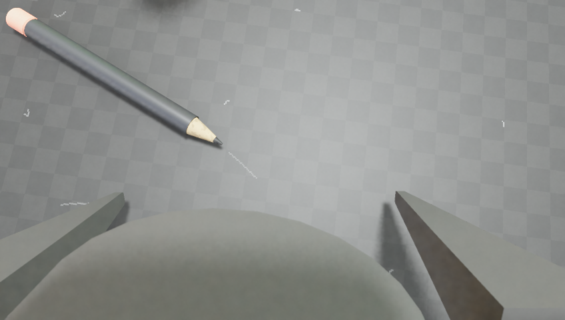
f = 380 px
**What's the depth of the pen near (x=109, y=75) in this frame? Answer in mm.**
144 millimeters

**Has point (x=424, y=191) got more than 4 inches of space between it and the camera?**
yes

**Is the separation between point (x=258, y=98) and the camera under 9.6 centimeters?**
no

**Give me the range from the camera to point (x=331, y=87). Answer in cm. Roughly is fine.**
15 centimeters

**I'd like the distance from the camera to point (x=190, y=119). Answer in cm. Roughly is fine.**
14 centimeters

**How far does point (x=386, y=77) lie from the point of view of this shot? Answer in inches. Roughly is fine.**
6 inches

